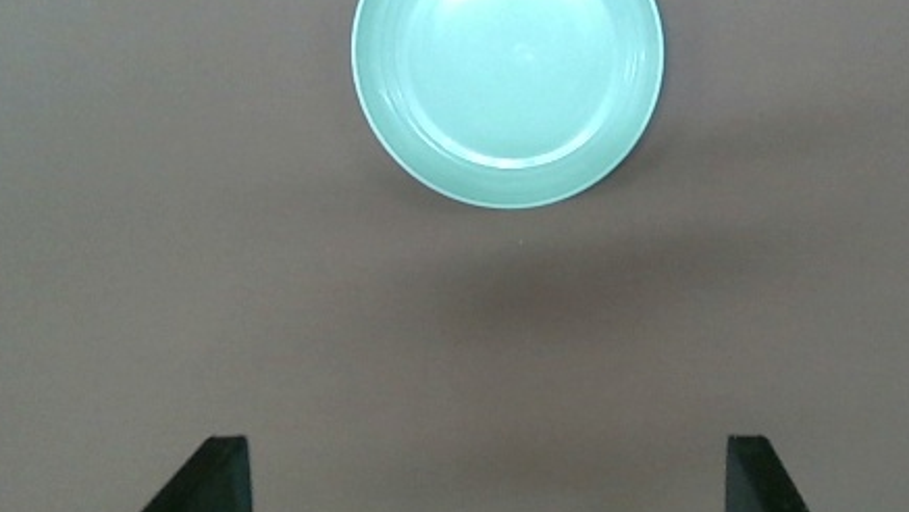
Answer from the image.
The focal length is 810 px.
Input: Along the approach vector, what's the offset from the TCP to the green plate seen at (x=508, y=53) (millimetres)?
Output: 370
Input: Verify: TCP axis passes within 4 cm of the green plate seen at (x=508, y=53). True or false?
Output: false
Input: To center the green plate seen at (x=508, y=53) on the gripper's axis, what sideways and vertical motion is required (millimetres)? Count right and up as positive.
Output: -11, 92
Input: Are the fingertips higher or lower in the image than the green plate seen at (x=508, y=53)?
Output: lower
